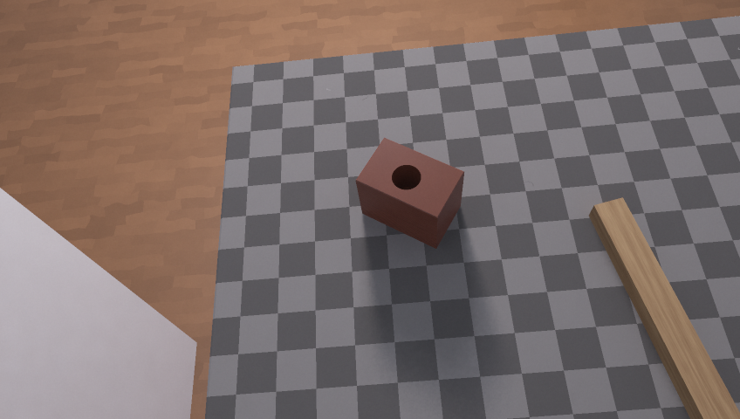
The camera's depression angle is 61 deg.
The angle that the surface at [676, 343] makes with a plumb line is 90 deg.
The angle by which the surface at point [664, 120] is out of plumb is 90 deg.
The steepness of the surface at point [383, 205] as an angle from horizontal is 90 deg.
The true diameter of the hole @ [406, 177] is 2 centimeters.
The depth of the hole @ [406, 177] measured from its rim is 3 centimeters.
